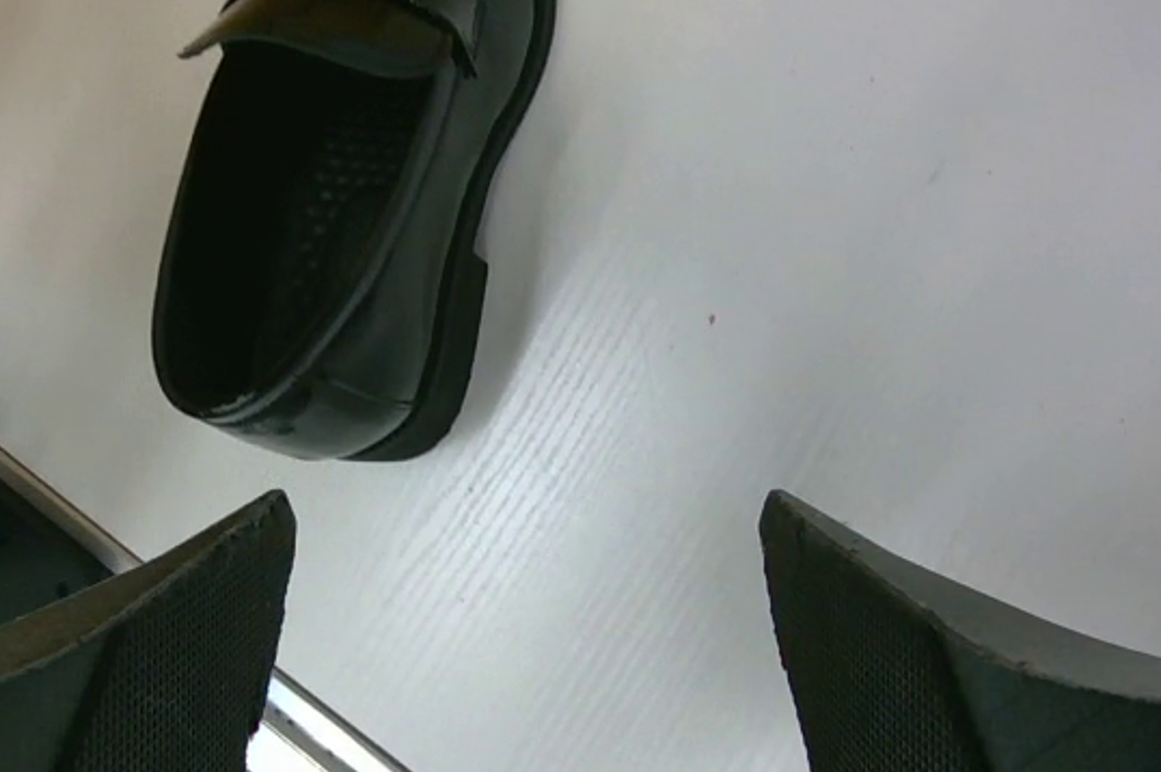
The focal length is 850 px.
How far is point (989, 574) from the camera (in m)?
0.270
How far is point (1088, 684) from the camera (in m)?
0.065
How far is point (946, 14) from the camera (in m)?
0.283
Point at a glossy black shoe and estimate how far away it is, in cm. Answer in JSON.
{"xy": [387, 31], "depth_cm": 25.2}
